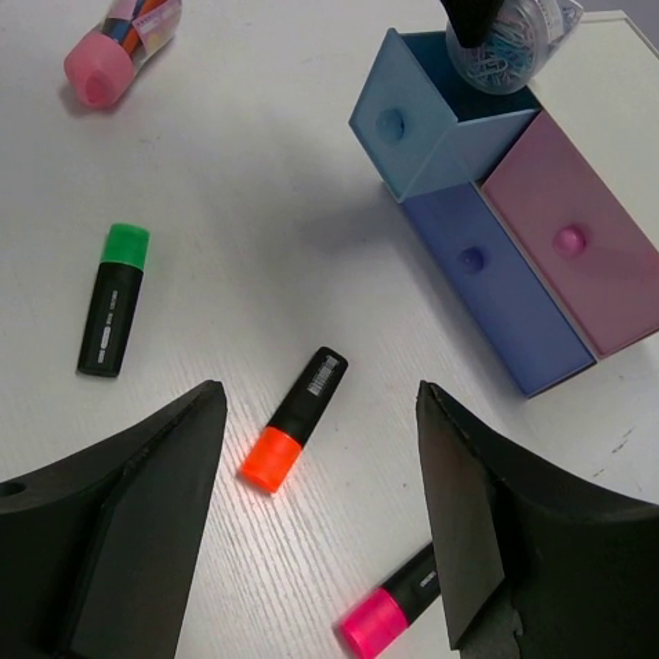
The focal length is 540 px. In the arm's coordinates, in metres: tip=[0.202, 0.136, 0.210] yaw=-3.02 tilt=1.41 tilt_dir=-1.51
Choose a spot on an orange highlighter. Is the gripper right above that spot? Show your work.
Orange highlighter: at (282, 441)
Where the gripper would land: (217, 523)
Offset right in the picture ≈ 0.031 m
Offset up in the picture ≈ 0.048 m
Picture right, in the arm's axes = (cos(yaw), sin(yaw)) = (cos(-3.02), sin(-3.02)) = (-0.993, -0.121)
Picture up, in the arm's axes = (-sin(yaw), cos(yaw)) = (0.121, -0.993)
Move = offset right × picture right + offset up × picture up = 0.031 × (-0.993, -0.121) + 0.048 × (0.121, -0.993) = (-0.025, -0.051) m
Target = tip + move = (0.202, 0.136) + (-0.025, -0.051) = (0.177, 0.085) m
Distance to move = √((-0.025)² + (-0.051)²) = 0.057 m
Lined up (within 0.02 m)? 0.057 ≥ 0.02, so no
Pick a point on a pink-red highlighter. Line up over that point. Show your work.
Pink-red highlighter: at (384, 616)
Where the gripper would land: (217, 523)
Offset right in the picture ≈ 0.098 m
Offset up in the picture ≈ -0.048 m
Picture right, in the arm's axes = (cos(yaw), sin(yaw)) = (cos(-3.02), sin(-3.02)) = (-0.993, -0.121)
Picture up, in the arm's axes = (-sin(yaw), cos(yaw)) = (0.121, -0.993)
Move = offset right × picture right + offset up × picture up = 0.098 × (-0.993, -0.121) + (-0.048) × (0.121, -0.993) = (-0.103, 0.036) m
Target = tip + move = (0.202, 0.136) + (-0.103, 0.036) = (0.099, 0.172) m
Distance to move = √((-0.103)² + 0.036²) = 0.109 m
Lined up before moving (within 0.02 m)? 0.109 ≥ 0.02, so no
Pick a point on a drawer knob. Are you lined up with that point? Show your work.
Drawer knob: at (390, 120)
Where the gripper would land: (217, 523)
Offset right in the picture ≈ 0.062 m
Offset up in the picture ≈ 0.223 m
Picture right, in the arm's axes = (cos(yaw), sin(yaw)) = (cos(-3.02), sin(-3.02)) = (-0.993, -0.121)
Picture up, in the arm's axes = (-sin(yaw), cos(yaw)) = (0.121, -0.993)
Move = offset right × picture right + offset up × picture up = 0.062 × (-0.993, -0.121) + 0.223 × (0.121, -0.993) = (-0.035, -0.229) m
Target = tip + move = (0.202, 0.136) + (-0.035, -0.229) = (0.167, -0.093) m
Distance to move = √((-0.035)² + (-0.229)²) = 0.232 m
Lined up (within 0.02 m)? 0.232 ≥ 0.02, so no
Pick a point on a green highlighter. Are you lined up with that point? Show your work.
Green highlighter: at (119, 272)
Where the gripper would land: (217, 523)
Offset right in the picture ≈ -0.083 m
Offset up in the picture ≈ 0.144 m
Picture right, in the arm's axes = (cos(yaw), sin(yaw)) = (cos(-3.02), sin(-3.02)) = (-0.993, -0.121)
Picture up, in the arm's axes = (-sin(yaw), cos(yaw)) = (0.121, -0.993)
Move = offset right × picture right + offset up × picture up = -0.083 × (-0.993, -0.121) + 0.144 × (0.121, -0.993) = (0.100, -0.133) m
Target = tip + move = (0.202, 0.136) + (0.100, -0.133) = (0.302, 0.003) m
Distance to move = √(0.100² + (-0.133)²) = 0.166 m
Lined up (within 0.02 m)? 0.166 ≥ 0.02, so no
